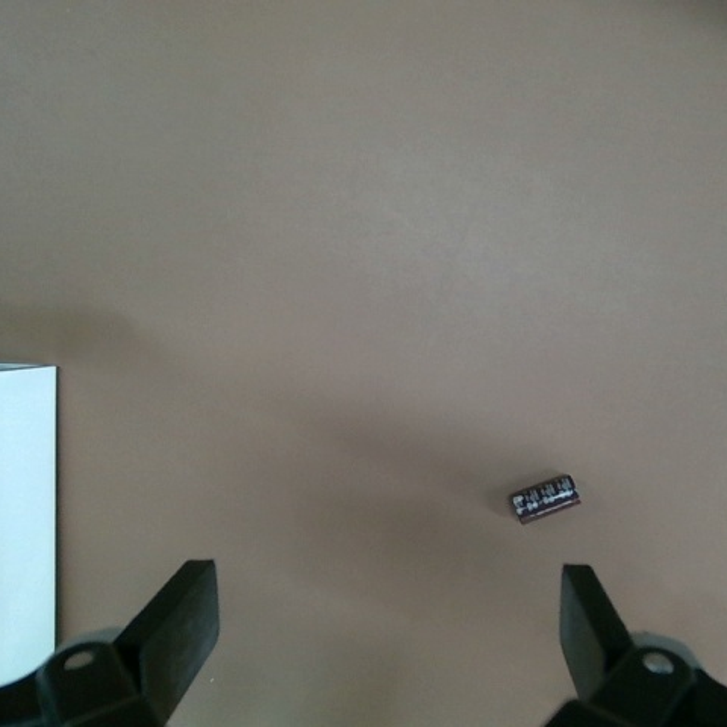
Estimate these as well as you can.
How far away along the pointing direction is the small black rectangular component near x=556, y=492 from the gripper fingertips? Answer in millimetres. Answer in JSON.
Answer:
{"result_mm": 382}
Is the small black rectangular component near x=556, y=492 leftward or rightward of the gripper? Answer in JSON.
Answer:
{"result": "right"}
